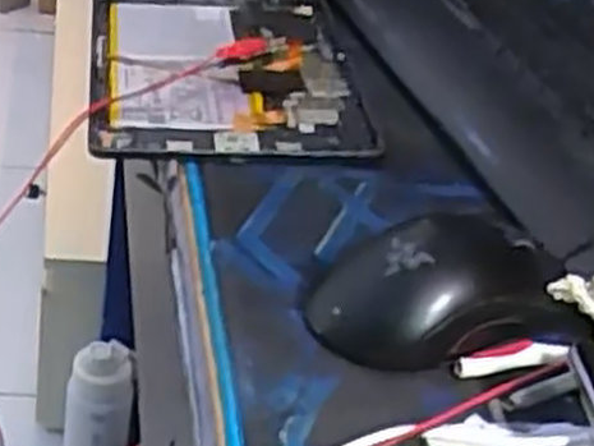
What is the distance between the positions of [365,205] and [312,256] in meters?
0.06

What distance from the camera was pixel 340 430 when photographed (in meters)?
0.41

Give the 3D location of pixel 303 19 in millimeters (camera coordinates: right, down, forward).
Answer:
(4, -148, 740)

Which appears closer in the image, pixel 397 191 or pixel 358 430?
pixel 358 430

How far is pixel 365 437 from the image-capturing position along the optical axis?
1.297ft

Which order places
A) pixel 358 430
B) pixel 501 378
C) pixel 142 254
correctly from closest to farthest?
1. pixel 358 430
2. pixel 501 378
3. pixel 142 254

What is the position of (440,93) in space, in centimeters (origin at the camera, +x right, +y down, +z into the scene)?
(9.2, -8.4, 67.3)

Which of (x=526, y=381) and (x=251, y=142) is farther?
(x=251, y=142)

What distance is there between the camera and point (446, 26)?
0.72 meters

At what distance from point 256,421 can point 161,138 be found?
0.688 ft

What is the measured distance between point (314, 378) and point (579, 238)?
17.2 centimetres

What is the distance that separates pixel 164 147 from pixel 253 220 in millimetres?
76

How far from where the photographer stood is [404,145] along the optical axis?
0.62 meters

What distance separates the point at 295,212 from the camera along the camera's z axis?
1.771 ft

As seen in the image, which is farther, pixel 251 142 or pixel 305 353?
pixel 251 142

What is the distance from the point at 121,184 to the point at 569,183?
0.62m

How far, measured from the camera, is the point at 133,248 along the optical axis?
1.14m

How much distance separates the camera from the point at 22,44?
264.3 cm

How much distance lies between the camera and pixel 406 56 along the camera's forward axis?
71.6cm

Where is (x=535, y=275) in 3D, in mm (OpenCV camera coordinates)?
(108, 24, 481)

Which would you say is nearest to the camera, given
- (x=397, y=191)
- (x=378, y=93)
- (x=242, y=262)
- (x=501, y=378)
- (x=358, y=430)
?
(x=358, y=430)

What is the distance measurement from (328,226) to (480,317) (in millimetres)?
104

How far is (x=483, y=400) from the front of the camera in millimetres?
427
